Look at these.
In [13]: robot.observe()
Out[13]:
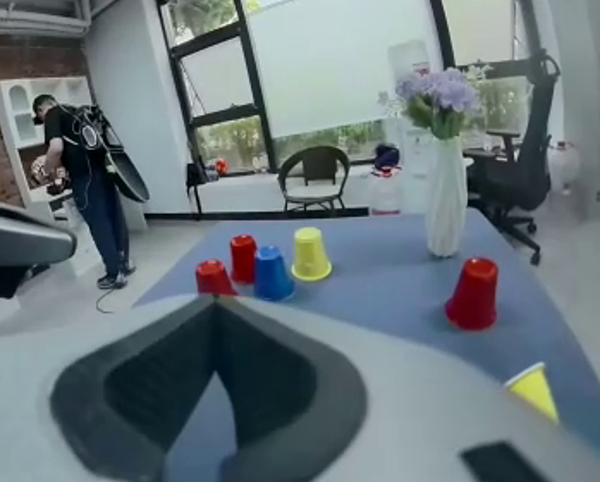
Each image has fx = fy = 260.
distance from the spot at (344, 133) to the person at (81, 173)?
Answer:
2.27m
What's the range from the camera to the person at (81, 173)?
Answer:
1.29m
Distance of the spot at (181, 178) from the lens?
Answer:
2.54m
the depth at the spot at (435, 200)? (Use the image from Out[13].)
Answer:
0.45m
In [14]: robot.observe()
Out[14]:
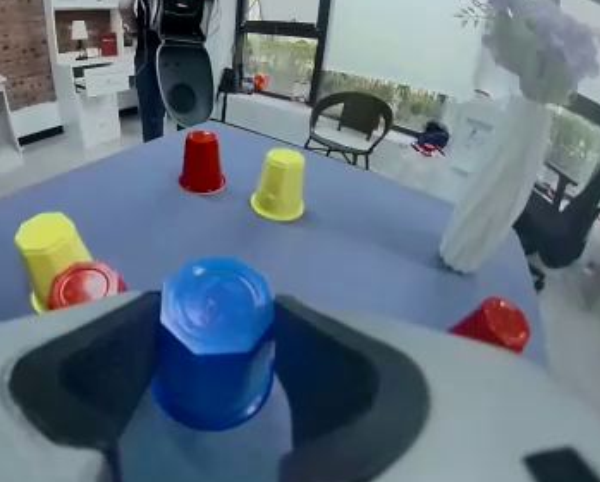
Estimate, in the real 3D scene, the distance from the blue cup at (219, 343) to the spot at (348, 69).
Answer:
2.43m
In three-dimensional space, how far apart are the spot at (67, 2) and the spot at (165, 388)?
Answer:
2.76m
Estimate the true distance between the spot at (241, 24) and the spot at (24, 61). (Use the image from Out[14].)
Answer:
2.19m
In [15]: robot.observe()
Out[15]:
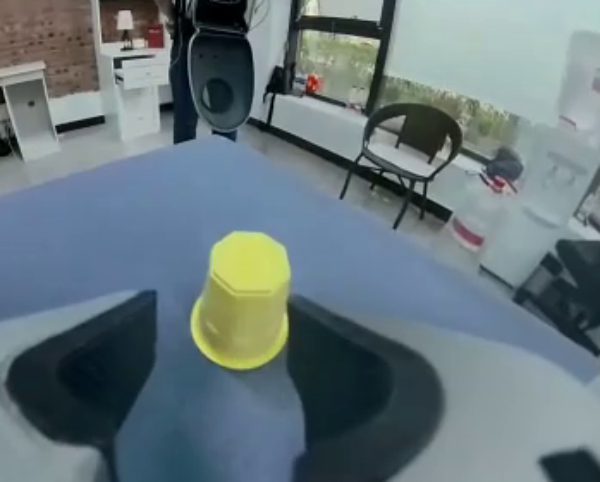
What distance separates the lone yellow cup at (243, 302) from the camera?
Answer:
0.14m
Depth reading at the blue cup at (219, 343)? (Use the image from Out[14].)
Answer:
0.09m
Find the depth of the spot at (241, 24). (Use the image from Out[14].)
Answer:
1.97m
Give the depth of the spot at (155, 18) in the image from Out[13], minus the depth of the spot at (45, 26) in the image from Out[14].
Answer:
0.75m
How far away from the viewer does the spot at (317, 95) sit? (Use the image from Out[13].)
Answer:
2.19m
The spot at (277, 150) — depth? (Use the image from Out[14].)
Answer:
0.33m
